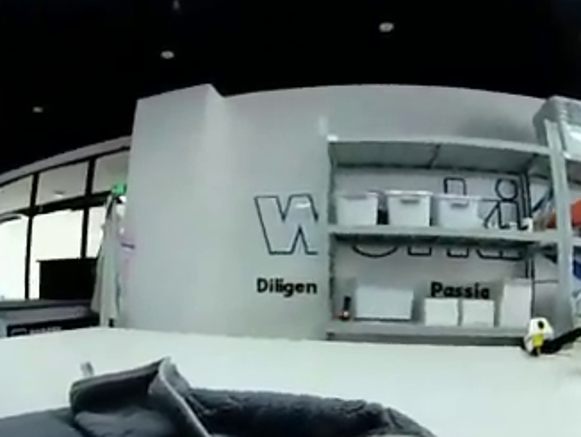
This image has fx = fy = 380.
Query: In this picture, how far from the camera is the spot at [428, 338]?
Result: About 238.4 centimeters.
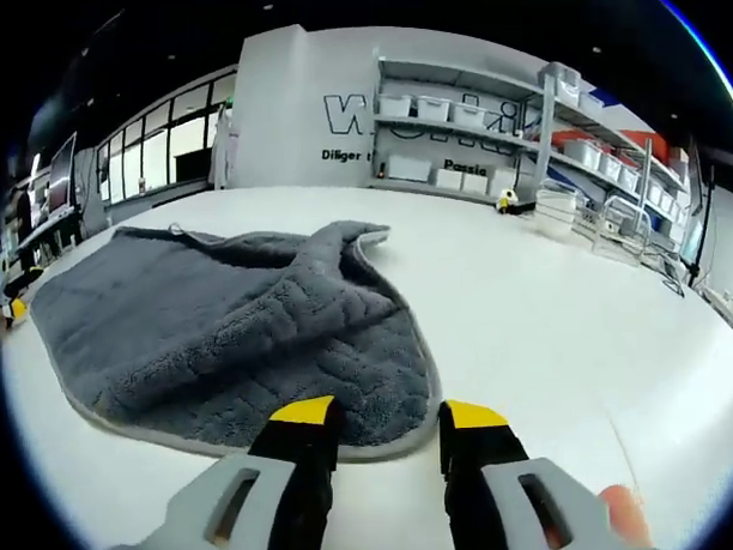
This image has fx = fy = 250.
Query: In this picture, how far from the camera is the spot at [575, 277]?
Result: About 30.1 centimeters.
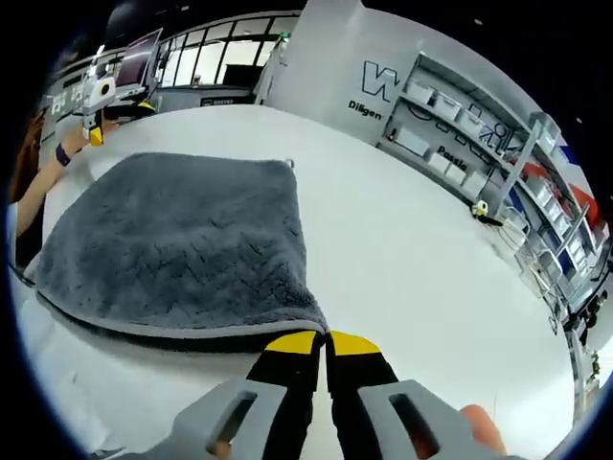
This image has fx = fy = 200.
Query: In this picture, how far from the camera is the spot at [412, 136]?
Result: About 188.9 centimeters.
